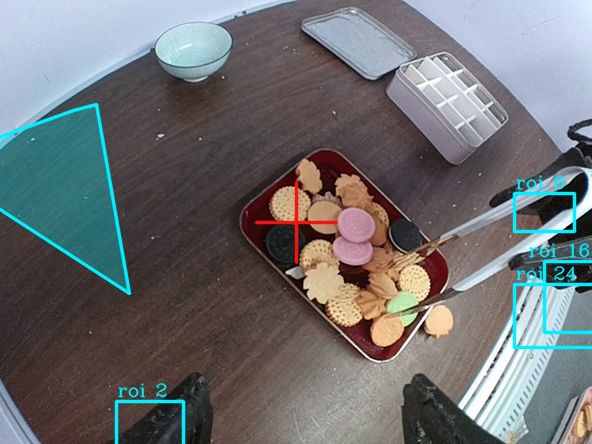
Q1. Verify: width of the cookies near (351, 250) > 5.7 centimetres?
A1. No

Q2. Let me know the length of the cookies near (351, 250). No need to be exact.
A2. 4 centimetres

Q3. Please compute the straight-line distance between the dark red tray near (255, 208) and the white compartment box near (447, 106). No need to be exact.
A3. 35 centimetres

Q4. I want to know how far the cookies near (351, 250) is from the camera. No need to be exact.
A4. 34 centimetres

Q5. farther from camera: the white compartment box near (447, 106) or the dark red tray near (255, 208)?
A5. The white compartment box

